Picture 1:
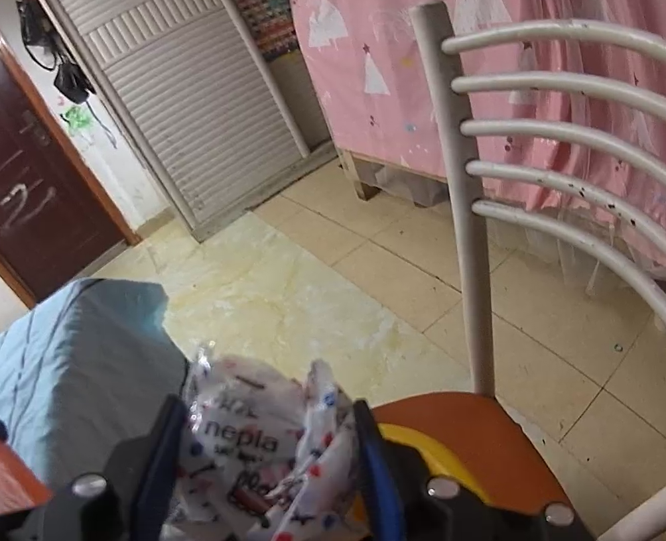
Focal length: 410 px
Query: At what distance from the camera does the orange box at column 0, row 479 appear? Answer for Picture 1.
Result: Around 0.095 metres
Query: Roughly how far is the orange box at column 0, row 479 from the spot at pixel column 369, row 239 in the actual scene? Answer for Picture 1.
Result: Around 1.503 metres
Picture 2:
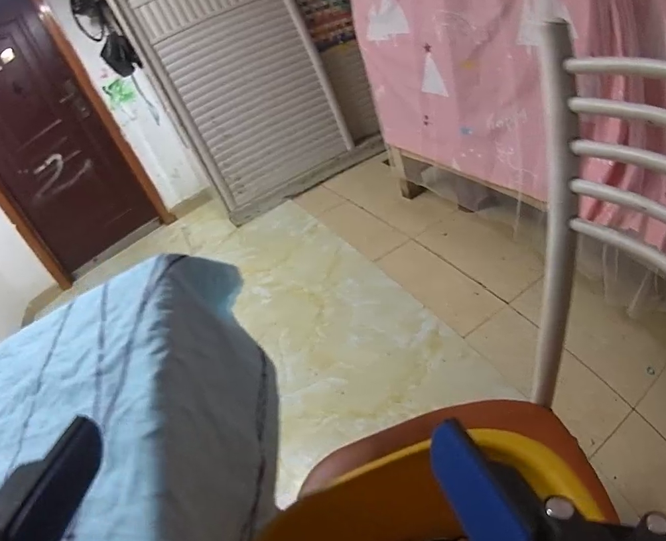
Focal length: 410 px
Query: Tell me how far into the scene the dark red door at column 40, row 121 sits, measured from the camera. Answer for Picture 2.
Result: Around 1.863 metres
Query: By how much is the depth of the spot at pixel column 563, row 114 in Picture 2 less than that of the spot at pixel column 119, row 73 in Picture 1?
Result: 1.239 metres
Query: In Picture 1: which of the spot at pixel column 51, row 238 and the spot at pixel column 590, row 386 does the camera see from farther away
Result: The spot at pixel column 51, row 238
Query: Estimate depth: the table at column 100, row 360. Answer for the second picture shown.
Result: Around 0.238 metres
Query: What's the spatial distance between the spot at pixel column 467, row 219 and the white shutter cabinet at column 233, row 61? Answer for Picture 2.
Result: Around 1.248 metres
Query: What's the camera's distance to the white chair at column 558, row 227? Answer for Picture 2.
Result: Around 0.343 metres
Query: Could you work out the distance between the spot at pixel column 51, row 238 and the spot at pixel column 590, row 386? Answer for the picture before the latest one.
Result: Around 2.772 metres
